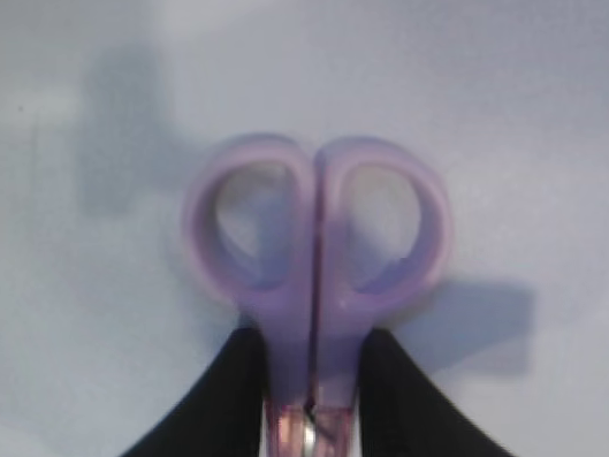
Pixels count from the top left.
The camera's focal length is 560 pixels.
Range to the point at (149,310)?
Roughly 116 millimeters
Looking at this photo, what's the depth of the purple scissors near (314,252)?
Roughly 109 millimeters
Measure how far the purple scissors near (314,252) and the point at (311,269) are from each other.
Roughly 3 millimeters
Camera distance of the point at (174,63)?
Roughly 103 millimeters
please estimate depth for the point at (155,105)
Roughly 105 millimeters
Let me check the distance from the point at (155,105) to the point at (69,28).
Roughly 20 millimeters
